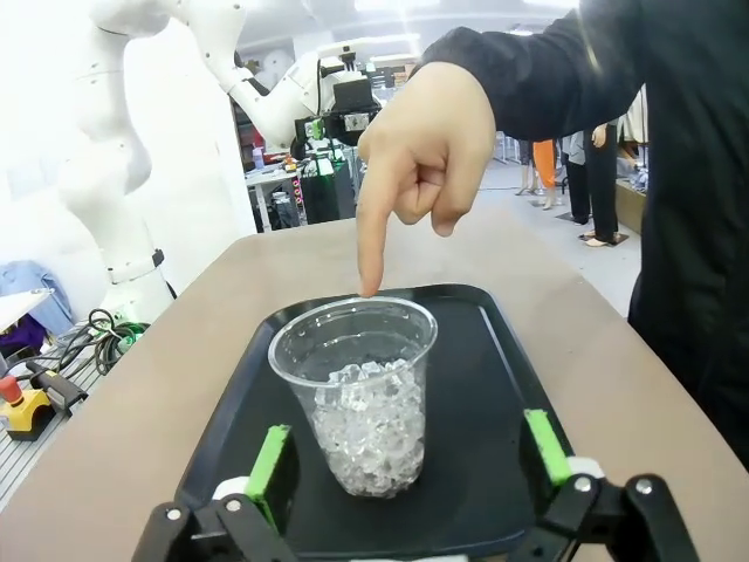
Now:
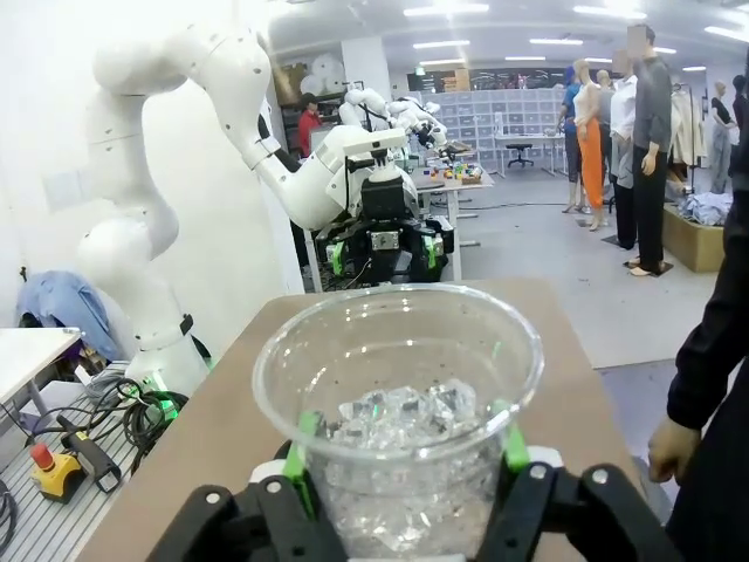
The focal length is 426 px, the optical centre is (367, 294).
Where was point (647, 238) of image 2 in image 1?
[601, 209]
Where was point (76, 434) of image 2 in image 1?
[46, 373]
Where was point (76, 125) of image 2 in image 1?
[40, 111]
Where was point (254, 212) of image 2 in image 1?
[215, 186]
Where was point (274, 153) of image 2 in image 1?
[248, 80]
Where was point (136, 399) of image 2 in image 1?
[108, 332]
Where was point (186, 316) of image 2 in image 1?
[158, 250]
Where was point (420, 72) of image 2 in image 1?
[371, 68]
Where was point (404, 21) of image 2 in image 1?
[355, 15]
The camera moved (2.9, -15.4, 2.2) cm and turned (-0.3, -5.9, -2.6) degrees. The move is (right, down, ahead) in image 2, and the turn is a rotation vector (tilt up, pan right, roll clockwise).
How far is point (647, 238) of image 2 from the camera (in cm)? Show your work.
Match in image 1: (601, 209)
Lens distortion: too large to triangulate
Depth ≈ 261.8 cm
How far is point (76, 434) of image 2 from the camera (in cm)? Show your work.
Match in image 1: (46, 373)
Lens distortion: too large to triangulate
Depth ≈ 65.5 cm
